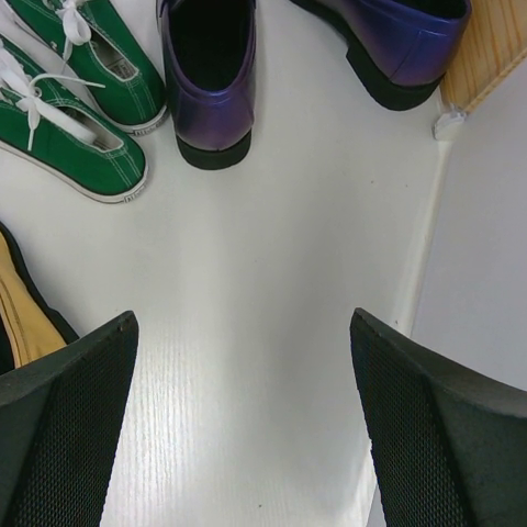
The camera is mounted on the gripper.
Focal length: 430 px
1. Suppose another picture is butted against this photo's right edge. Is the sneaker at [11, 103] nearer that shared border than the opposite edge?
No.
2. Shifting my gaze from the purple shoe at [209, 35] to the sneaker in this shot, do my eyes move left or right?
Left.
